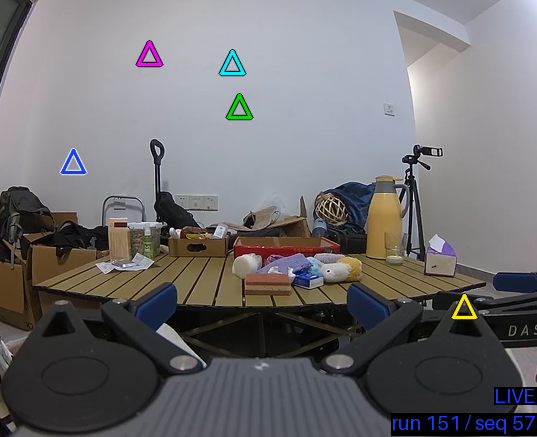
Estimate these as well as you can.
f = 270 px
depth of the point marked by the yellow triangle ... 8 centimeters
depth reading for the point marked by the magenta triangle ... 146 centimeters
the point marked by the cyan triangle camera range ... 154 centimeters
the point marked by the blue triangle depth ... 143 centimeters
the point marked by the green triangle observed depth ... 156 centimeters
